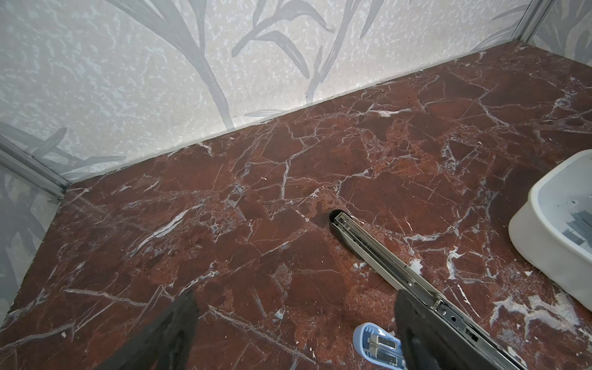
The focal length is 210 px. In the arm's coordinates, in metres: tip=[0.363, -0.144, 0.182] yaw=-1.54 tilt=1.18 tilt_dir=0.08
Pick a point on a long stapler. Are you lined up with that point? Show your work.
Long stapler: at (378, 253)
Going straight down, the gripper lands at: (313, 345)
Error right in the image ≈ 0.083 m
Error up in the image ≈ 0.078 m
Image right, in the arm's axes = (cos(yaw), sin(yaw)) = (cos(-1.54), sin(-1.54)) = (0.031, -1.000)
Image up, in the arm's axes = (-sin(yaw), cos(yaw)) = (1.000, 0.031)
Move = error right · image right + error up · image up = 0.083 · (0.031, -1.000) + 0.078 · (1.000, 0.031) = (0.081, -0.081) m
New position = tip + move = (0.363, -0.144) + (0.081, -0.081) = (0.444, -0.225) m
Distance to move = √(0.081² + (-0.081)²) = 0.115 m
Lined up (within 0.02 m)? 0.115 ≥ 0.02, so no
